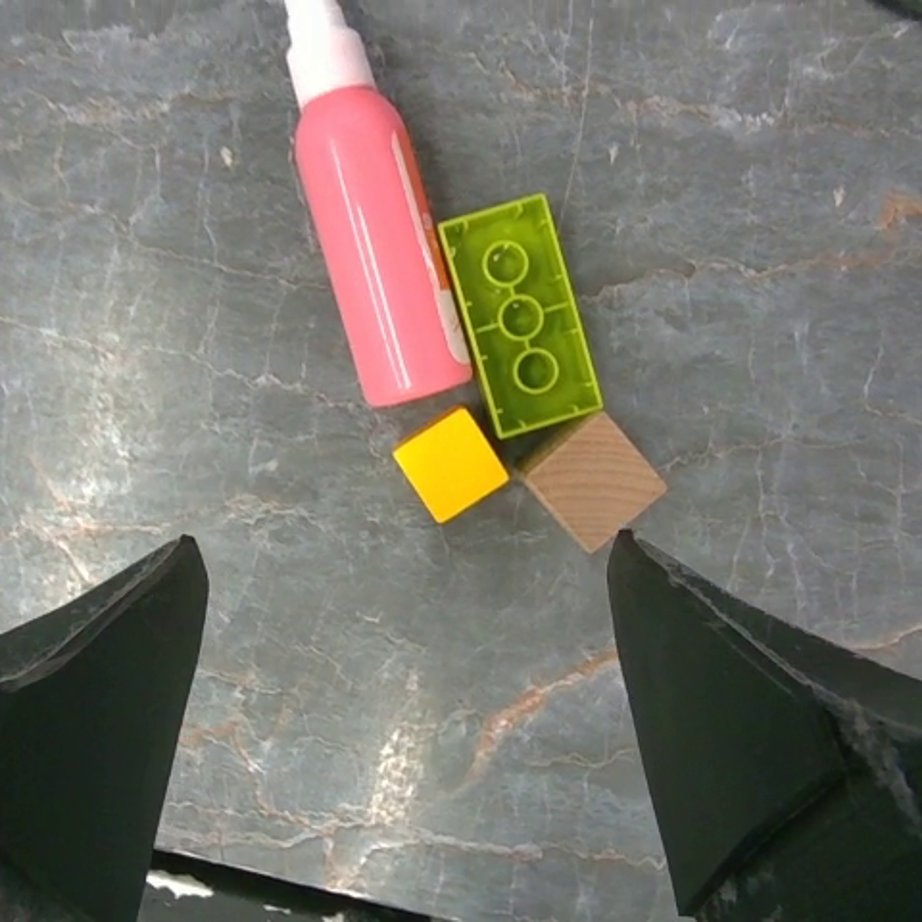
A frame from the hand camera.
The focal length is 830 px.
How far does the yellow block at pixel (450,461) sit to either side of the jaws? 0.012 metres right.
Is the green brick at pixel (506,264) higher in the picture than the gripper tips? Yes.
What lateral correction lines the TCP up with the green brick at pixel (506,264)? 0.028 metres right.
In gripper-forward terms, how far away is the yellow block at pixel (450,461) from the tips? Approx. 0.070 metres.
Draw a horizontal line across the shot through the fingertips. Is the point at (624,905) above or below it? Below.
